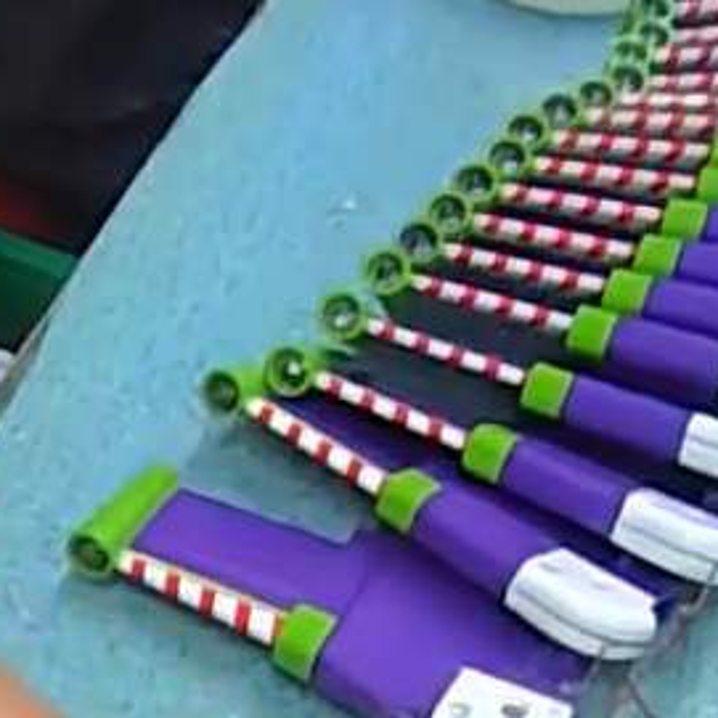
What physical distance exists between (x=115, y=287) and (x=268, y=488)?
0.291ft

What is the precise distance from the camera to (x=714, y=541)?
1.122 feet

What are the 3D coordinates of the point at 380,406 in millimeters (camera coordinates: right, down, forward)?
(5, 11, 378)

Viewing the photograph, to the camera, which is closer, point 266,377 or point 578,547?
point 578,547

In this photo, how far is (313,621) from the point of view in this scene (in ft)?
1.118

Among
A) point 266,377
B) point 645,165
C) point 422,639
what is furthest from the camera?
point 645,165

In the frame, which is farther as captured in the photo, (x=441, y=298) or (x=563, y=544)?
(x=441, y=298)

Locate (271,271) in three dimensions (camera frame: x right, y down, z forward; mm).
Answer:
(-25, -25, 454)

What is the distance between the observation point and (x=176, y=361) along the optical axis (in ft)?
1.385

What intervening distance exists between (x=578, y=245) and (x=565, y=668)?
12.0cm

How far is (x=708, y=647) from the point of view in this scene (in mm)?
364

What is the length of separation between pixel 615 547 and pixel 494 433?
4.0cm

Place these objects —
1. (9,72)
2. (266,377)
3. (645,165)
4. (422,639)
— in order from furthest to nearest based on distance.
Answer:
(9,72), (645,165), (266,377), (422,639)

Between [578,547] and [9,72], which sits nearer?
[578,547]

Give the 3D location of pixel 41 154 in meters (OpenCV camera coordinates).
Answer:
(-0.166, -0.106, 0.843)

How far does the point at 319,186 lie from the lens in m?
0.474

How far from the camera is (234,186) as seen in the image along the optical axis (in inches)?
18.72

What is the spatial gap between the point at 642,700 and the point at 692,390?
0.231 ft

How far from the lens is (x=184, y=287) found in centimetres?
44.9

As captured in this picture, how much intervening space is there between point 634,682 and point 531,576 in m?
0.038

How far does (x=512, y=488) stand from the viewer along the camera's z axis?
0.359 m

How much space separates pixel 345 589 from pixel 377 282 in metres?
0.087

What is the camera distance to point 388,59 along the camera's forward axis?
0.523 metres
